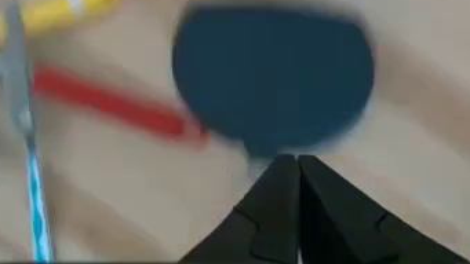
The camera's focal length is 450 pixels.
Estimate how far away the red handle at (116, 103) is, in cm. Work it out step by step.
Real span: about 13.7 cm
Edge pixels: (33, 75), (208, 135)
Apparent span = sqrt((208 - 33)^2 + (135 - 75)^2) = 185 px
Distance from the camera = focal length * real span / apparent span = 450 * 13.7 / 185 = 33.3 cm
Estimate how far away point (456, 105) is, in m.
0.301
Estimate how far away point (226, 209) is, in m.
0.327
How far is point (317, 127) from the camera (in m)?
0.305
